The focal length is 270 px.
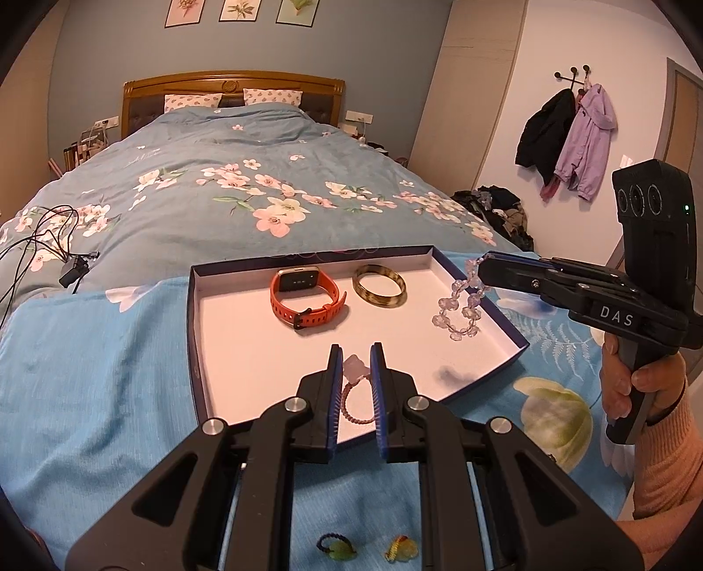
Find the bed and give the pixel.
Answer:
(132, 351)

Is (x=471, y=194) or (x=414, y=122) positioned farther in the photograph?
(x=414, y=122)

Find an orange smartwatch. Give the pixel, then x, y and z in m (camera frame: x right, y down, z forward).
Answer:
(307,298), at (-0.046, 0.016, 0.266)

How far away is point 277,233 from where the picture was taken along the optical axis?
18.10 inches

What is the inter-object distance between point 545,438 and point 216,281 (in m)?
0.359

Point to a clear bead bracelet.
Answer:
[459, 309]

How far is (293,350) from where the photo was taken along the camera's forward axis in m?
0.215

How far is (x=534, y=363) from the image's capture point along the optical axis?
0.855 feet

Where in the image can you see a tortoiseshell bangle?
(380, 290)

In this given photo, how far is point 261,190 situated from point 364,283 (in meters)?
0.403

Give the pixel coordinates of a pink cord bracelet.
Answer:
(351,402)

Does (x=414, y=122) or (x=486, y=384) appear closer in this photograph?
(x=486, y=384)

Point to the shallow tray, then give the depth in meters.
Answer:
(193, 334), 0.177 meters

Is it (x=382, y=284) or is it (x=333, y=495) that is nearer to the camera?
(x=333, y=495)

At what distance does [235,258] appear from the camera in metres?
0.404

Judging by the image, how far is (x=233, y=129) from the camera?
127.2 cm

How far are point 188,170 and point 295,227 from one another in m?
0.393

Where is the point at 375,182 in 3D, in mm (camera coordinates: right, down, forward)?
(78, -376, 959)

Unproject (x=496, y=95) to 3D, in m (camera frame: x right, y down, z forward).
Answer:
(1.068, -1.417, 1.461)

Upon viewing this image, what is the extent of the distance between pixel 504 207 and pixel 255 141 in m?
1.499

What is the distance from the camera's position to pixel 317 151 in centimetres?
111.8

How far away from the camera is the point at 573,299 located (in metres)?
0.107

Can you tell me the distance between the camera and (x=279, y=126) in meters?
1.401
